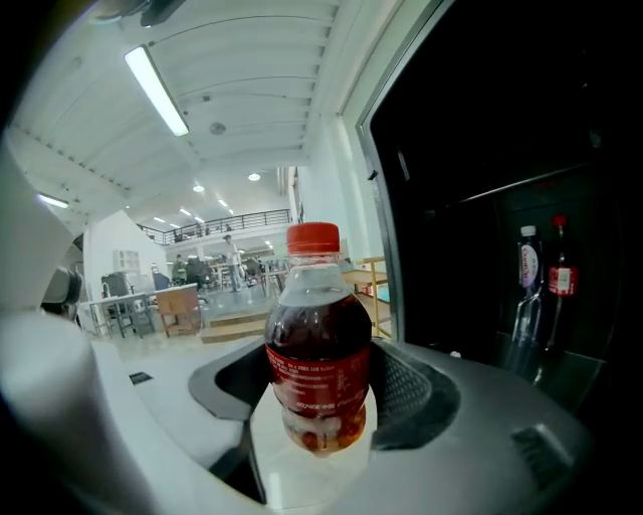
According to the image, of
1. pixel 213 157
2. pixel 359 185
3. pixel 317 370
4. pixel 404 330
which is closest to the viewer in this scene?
pixel 317 370

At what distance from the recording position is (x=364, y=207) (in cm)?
144.6

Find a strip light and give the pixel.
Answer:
[155, 90]

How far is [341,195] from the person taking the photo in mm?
1499

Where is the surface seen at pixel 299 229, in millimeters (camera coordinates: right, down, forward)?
(-11, -16, 77)

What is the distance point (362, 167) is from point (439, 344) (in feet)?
5.221

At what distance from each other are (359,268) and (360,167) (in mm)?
1024

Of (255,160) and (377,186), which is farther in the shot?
(255,160)

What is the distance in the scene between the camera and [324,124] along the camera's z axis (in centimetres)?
148.8

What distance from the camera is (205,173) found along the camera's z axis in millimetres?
2094

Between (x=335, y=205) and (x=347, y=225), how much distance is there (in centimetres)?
37.7

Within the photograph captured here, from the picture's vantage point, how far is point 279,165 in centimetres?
243.9

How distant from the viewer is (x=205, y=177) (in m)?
2.117

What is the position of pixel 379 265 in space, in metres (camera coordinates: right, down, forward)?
(0.545, 0.035, 1.351)

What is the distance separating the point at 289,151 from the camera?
7.917 ft

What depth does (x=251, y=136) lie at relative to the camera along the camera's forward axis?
186.1 centimetres

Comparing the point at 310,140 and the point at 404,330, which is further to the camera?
the point at 310,140

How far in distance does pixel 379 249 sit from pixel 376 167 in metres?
1.224
